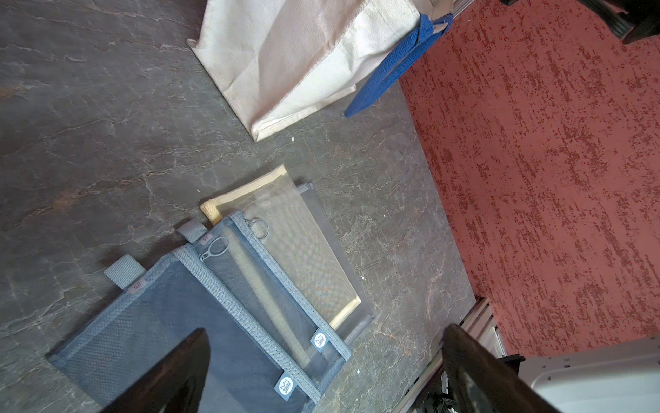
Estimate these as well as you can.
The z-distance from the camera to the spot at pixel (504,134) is 59.9 cm.
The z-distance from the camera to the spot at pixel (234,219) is 27.6 cm.
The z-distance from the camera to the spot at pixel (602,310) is 51.4 cm.
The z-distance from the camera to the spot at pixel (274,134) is 36.8 cm.
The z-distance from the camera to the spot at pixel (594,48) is 47.5 cm.
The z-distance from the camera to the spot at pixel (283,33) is 25.9 cm.
